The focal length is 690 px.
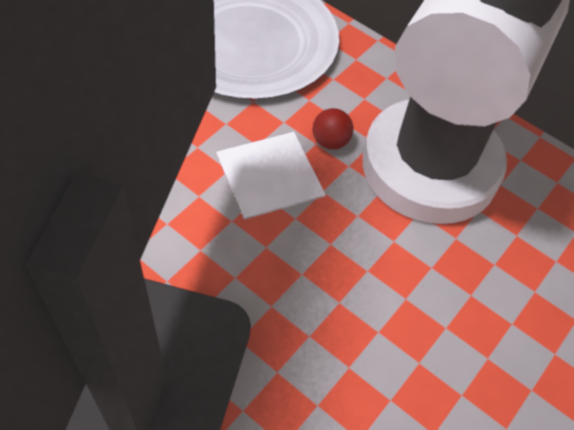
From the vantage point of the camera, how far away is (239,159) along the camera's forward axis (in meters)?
0.706

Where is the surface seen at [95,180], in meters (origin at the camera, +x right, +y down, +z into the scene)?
(-0.095, -0.017, 0.343)

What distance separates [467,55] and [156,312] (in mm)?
332

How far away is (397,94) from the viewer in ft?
2.543

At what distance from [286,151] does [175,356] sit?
24.8 centimetres

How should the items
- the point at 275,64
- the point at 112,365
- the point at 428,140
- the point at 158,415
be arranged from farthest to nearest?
the point at 275,64, the point at 428,140, the point at 158,415, the point at 112,365

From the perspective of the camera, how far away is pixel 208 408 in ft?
1.821

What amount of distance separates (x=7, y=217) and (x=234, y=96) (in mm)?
468

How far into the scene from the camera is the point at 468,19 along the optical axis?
0.494 metres

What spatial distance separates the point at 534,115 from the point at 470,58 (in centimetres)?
53.7

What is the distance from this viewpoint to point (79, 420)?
0.543m

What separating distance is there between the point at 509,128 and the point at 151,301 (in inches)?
16.93

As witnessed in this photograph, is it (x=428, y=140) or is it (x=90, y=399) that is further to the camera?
(x=428, y=140)

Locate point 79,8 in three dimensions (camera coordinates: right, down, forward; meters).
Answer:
(-0.092, -0.092, 0.307)

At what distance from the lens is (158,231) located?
0.655 metres

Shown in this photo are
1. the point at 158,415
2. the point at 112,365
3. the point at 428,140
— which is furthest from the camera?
the point at 428,140

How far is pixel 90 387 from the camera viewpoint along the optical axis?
44.8 centimetres

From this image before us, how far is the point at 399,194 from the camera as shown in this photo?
661mm

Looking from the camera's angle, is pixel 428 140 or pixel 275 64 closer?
pixel 428 140

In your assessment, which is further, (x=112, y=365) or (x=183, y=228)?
(x=183, y=228)

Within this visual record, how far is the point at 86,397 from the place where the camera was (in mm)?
554

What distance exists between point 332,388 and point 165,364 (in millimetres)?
141

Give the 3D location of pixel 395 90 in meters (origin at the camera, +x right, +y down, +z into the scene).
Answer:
(0.122, -0.141, 0.779)
